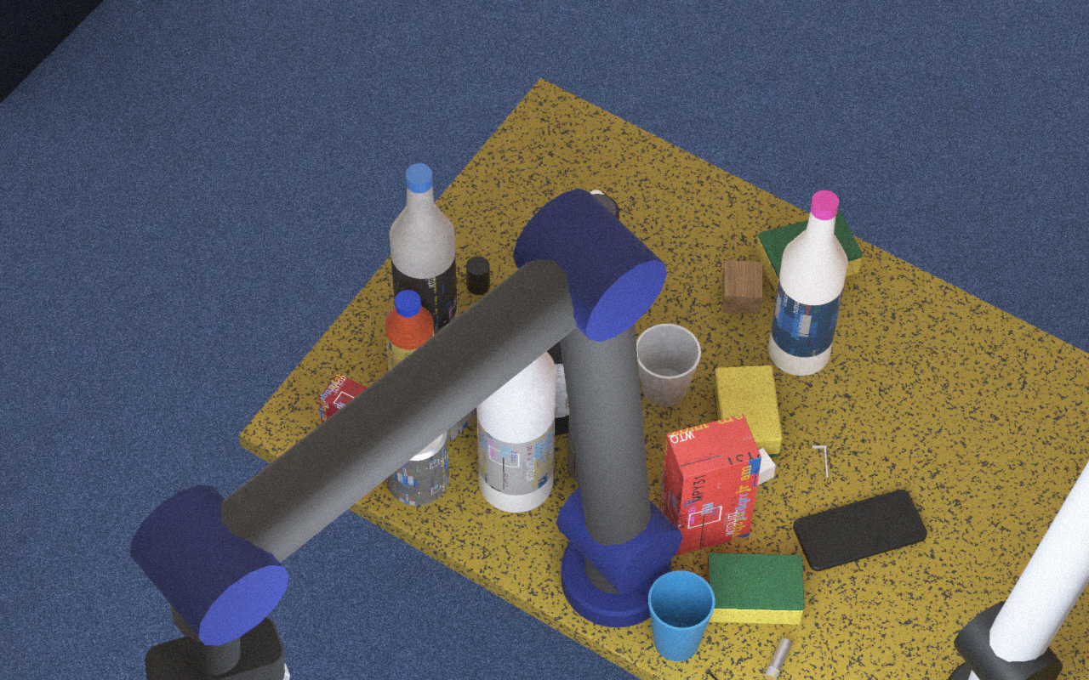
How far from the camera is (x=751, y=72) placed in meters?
4.171

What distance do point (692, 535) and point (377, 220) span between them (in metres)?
1.338

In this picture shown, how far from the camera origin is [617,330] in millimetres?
2230

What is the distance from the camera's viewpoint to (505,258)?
3.060 m

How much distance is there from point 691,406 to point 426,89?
4.455 ft

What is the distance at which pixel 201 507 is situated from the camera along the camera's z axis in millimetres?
2120

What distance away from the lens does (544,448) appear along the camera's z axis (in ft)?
9.064

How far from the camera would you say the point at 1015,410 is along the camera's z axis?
9.651 ft

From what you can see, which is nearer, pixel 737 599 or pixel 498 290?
pixel 498 290

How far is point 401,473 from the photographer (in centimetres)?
280.1

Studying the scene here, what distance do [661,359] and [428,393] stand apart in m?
0.840

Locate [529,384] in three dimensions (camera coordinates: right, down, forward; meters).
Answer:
(-0.016, 0.049, 2.654)

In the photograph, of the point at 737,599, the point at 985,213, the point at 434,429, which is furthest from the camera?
the point at 985,213

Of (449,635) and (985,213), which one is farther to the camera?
(985,213)

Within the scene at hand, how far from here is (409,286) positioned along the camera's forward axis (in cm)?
287.6

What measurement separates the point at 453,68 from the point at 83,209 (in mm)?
673

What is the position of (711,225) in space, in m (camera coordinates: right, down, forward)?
(0.212, -0.145, 3.092)

